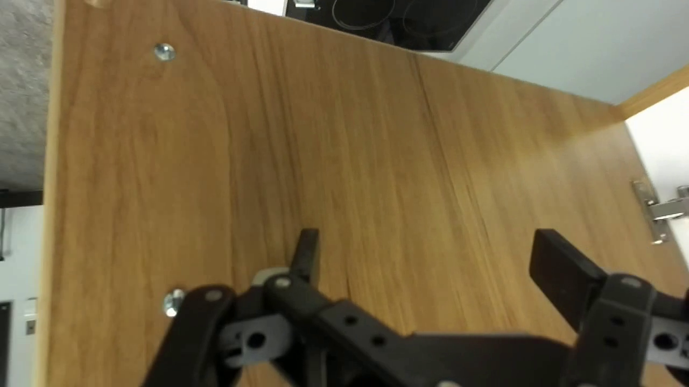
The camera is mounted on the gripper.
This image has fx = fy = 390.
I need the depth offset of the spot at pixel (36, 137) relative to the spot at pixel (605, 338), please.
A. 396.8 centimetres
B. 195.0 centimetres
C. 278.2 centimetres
C
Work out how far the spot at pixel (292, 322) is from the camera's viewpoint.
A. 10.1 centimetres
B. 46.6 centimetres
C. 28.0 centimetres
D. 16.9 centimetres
A
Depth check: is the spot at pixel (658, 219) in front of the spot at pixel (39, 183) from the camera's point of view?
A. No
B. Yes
B
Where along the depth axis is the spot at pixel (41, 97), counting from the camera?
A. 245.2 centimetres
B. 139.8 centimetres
A
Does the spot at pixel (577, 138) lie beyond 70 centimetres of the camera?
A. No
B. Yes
A
